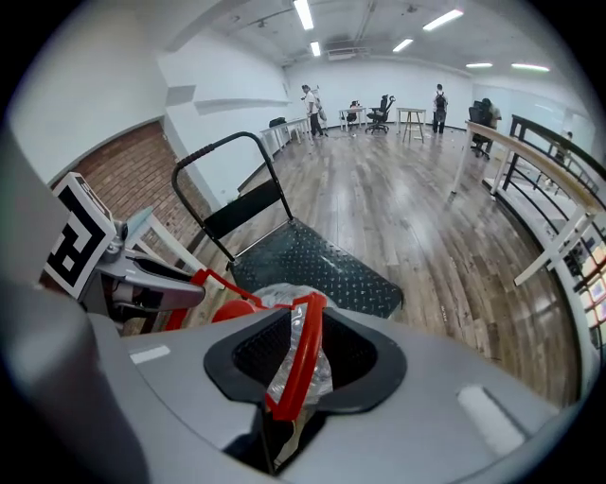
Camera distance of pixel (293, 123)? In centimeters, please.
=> 241.8
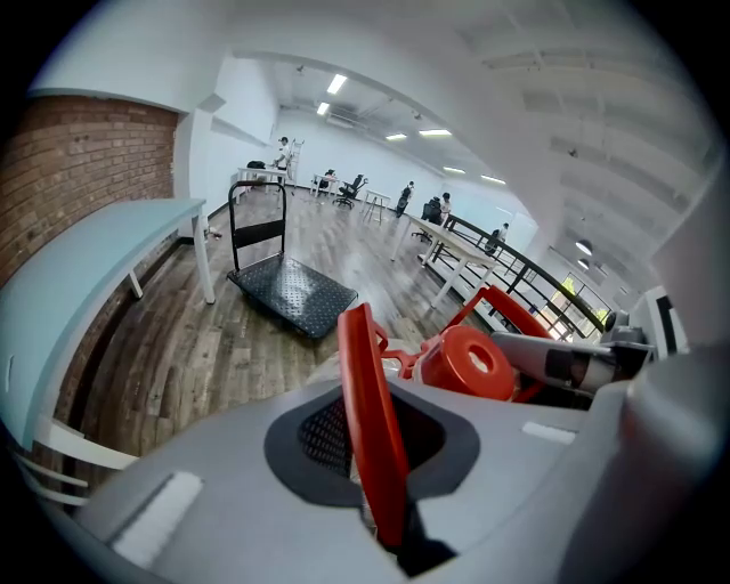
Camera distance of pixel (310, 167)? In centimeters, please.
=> 537.3
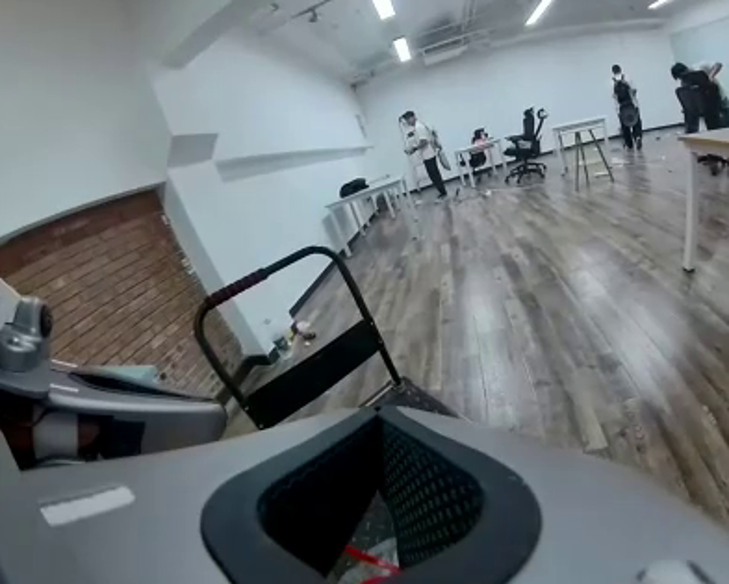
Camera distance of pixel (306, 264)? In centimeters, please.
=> 290.4
